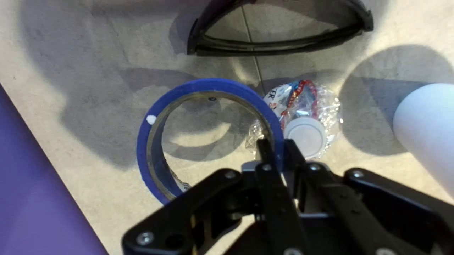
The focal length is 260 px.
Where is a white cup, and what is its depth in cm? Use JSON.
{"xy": [425, 120], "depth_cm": 18.1}
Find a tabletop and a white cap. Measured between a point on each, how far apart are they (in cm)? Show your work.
Tabletop: pixel (106, 198), depth: about 27.0 cm
White cap: pixel (305, 136), depth: about 17.7 cm
Difference across the image: about 19.2 cm
Depth difference = 27.0 - 17.7 = 9.3 cm
Straight-line distance = sqrt(difference across the image^2 + depth difference^2) = sqrt(19.2^2 + 9.3^2) = 21.3 cm
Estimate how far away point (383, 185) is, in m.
0.111
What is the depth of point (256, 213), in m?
0.118
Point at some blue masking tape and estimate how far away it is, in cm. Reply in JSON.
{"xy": [213, 85], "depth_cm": 15.7}
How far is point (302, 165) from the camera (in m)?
0.132
